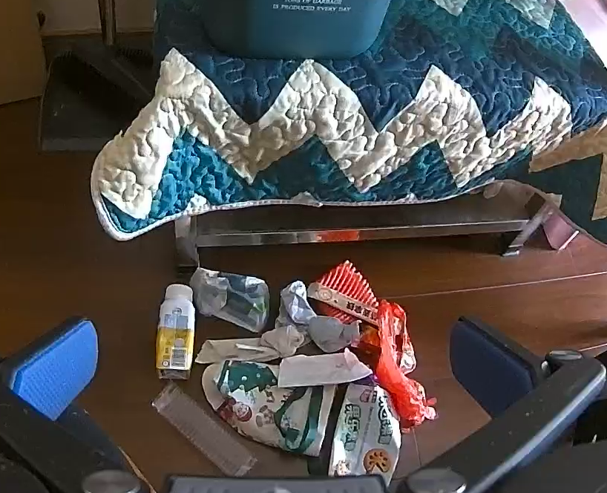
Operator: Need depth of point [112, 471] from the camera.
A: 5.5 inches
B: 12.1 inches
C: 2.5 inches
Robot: C
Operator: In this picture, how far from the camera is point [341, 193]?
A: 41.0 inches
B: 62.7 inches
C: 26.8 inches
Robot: C
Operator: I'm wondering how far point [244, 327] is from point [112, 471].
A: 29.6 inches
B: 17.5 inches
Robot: A
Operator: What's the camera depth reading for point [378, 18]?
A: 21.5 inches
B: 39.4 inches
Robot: A
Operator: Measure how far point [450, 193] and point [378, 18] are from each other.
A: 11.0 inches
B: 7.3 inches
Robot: A
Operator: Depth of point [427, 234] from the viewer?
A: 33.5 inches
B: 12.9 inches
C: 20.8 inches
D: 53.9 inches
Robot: A
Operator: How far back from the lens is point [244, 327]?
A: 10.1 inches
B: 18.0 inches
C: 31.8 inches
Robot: C
